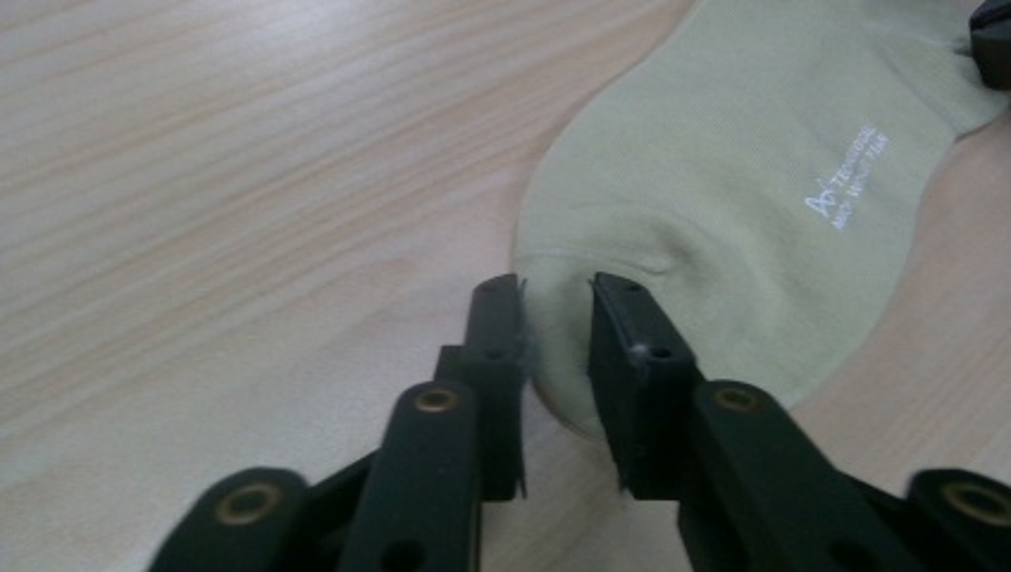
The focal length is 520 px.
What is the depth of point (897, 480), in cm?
11.4
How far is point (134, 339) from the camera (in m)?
0.11
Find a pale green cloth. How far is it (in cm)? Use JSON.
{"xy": [730, 177], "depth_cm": 12.5}
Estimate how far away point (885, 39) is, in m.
0.17
